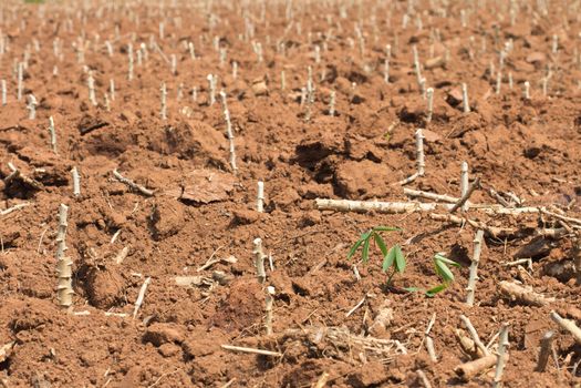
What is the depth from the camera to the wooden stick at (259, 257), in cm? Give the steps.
Opposite edges: (257, 237), (262, 283)
Real size across the view ≈ 18.2 cm
Size in the image = √((262 − 257)² + (283 − 237)²) = 46 px
Focal length ≈ 770 px
Distance = focal length × real size ÷ size in the image = 770 × 18.2 ÷ 46 = 304.7 cm
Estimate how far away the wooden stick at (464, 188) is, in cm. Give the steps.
Opposite edges: (465, 161), (463, 210)
Real size across the view ≈ 22.8 cm
Size in the image = √((465 − 463)² + (210 − 161)²) = 49 px
Distance = focal length × real size ÷ size in the image = 770 × 22.8 ÷ 49 = 358.3 cm
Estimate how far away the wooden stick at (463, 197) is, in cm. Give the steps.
Opposite edges: (480, 177), (451, 213)
Real size across the view ≈ 20.2 cm
Size in the image = √((480 − 451)² + (213 − 177)²) = 46 px
Distance = focal length × real size ÷ size in the image = 770 × 20.2 ÷ 46 = 338.1 cm
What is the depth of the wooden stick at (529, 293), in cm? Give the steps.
Opposite edges: (497, 283), (554, 301)
Real size across the view ≈ 23.5 cm
Size in the image = √((554 − 497)² + (301 − 283)²) = 60 px
Distance = focal length × real size ÷ size in the image = 770 × 23.5 ÷ 60 = 301.6 cm
